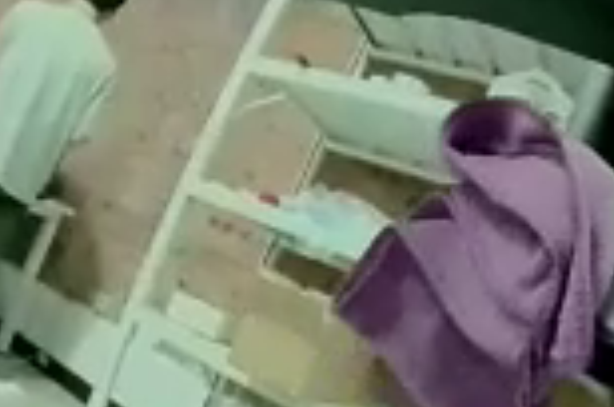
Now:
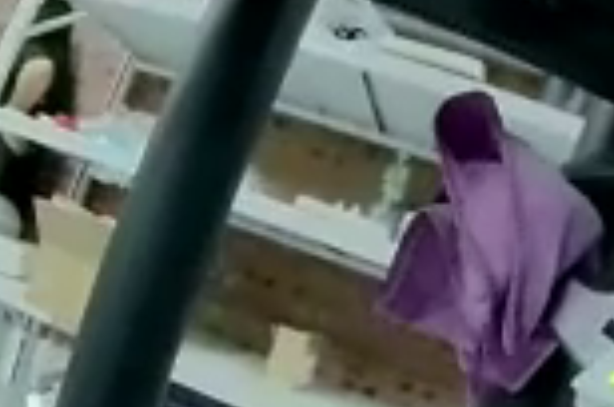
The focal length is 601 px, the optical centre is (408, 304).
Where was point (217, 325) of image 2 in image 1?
[399, 397]
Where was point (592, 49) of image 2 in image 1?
moved
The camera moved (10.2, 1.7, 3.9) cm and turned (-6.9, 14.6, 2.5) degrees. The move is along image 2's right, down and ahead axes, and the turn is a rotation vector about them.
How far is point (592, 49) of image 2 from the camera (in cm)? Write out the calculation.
In image 1: it moved, so can't triangulate
Depth by eye ≈ 22.3 cm
